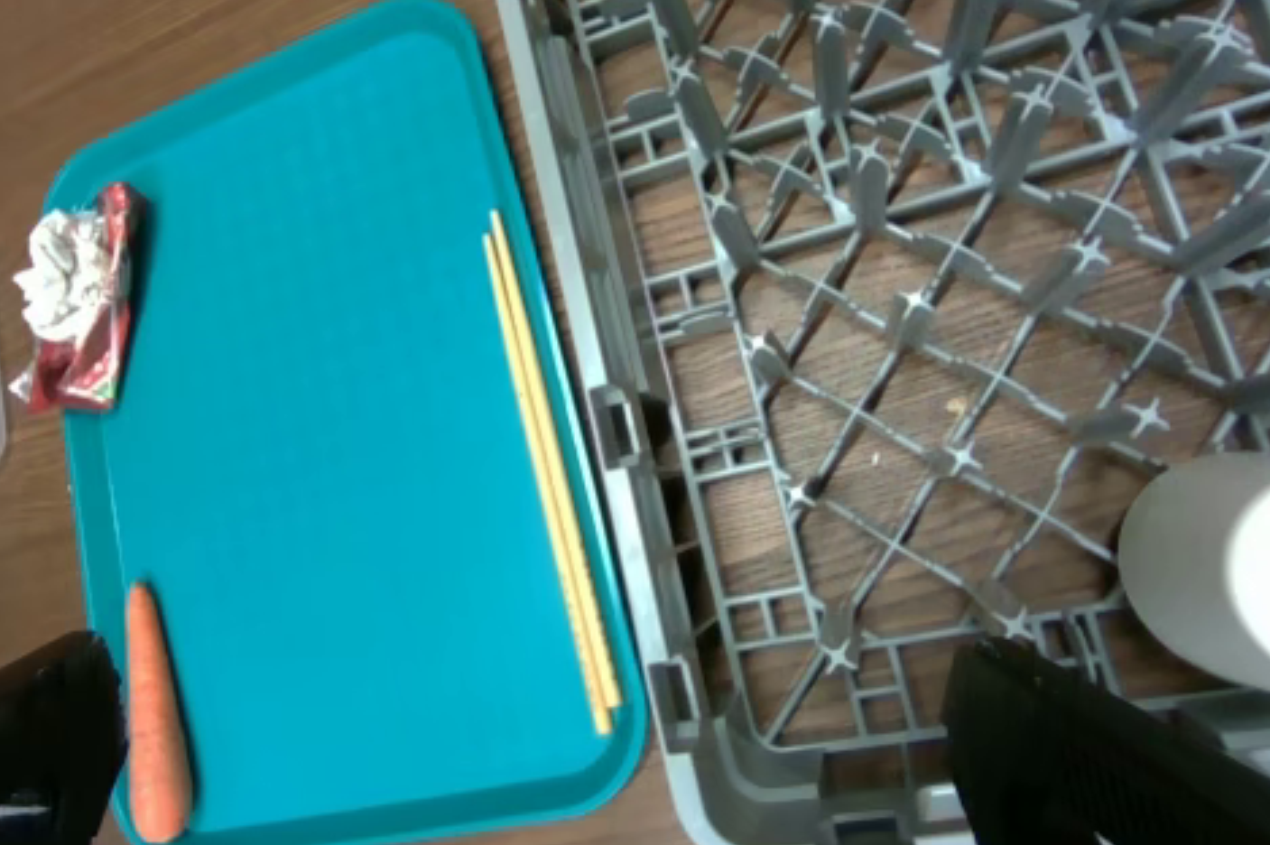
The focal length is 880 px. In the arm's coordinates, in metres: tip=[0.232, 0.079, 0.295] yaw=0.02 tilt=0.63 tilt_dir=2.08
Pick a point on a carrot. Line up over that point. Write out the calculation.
Carrot: pixel (152, 708)
Where the gripper would land: (765, 523)
Gap right in the image ≈ -0.313 m
Gap up in the image ≈ -0.103 m
Image right, in the arm's axes = (cos(yaw), sin(yaw)) = (cos(0.02), sin(0.02)) = (1.000, 0.020)
Image up, in the arm's axes = (-sin(yaw), cos(yaw)) = (-0.020, 1.000)
Move = gap right * image right + gap up * image up = -0.313 * (1.000, 0.020) + (-0.103) * (-0.020, 1.000) = (-0.311, -0.109) m
Target = tip + move = (0.232, 0.079) + (-0.311, -0.109) = (-0.079, -0.030) m
Length of the move = sqrt((-0.311)^2 + (-0.109)^2) = 0.330 m
Already lined up (within 0.02 m)? 0.330 >= 0.02, so no
